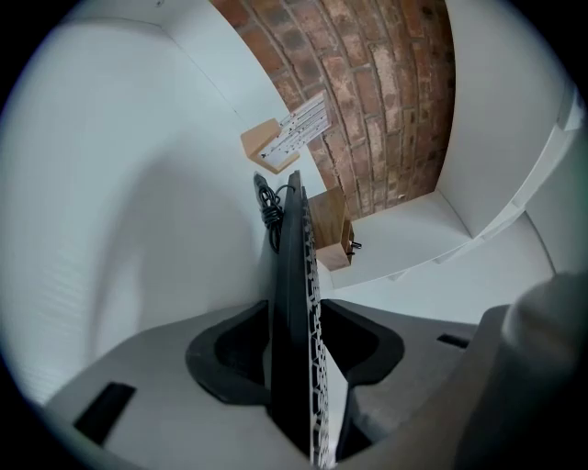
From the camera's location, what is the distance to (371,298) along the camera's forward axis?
1.922ft

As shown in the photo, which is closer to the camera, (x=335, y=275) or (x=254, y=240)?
(x=254, y=240)

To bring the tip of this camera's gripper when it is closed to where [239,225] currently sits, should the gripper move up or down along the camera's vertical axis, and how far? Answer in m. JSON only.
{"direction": "up", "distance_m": 0.063}

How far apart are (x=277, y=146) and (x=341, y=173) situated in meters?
0.283

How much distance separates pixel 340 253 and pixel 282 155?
259 mm

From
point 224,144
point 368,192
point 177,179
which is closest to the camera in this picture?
point 177,179

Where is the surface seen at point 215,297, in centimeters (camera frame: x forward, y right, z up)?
(9.9, -6.5, -5.3)

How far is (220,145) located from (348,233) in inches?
14.31

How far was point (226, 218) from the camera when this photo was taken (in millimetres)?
131

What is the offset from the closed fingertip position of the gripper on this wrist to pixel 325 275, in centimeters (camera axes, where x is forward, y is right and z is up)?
(28.3, 8.2, -7.0)

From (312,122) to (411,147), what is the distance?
0.386 m

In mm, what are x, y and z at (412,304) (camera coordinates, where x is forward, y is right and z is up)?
(489, 541, -326)

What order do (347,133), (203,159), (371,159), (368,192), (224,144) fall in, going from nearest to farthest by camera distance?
(203,159) < (224,144) < (347,133) < (371,159) < (368,192)

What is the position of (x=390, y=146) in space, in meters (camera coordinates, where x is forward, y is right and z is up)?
(0.336, 0.292, 0.270)

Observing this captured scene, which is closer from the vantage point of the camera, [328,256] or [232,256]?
[232,256]

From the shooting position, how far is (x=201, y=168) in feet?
0.369

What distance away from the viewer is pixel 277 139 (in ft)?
0.618

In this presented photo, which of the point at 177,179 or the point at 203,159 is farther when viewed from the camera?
the point at 203,159

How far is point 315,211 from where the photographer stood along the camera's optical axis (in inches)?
14.06

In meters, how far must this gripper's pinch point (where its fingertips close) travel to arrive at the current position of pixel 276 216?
0.108

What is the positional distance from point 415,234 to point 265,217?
47.7cm

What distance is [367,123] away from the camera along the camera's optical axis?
0.930 feet

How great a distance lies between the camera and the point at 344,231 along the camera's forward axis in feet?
1.288

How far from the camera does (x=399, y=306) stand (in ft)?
1.684

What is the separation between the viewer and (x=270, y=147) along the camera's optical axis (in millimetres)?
198

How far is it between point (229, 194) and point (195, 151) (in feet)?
0.187

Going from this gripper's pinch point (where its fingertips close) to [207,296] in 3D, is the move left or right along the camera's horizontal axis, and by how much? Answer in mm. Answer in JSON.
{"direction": "left", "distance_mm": 77}
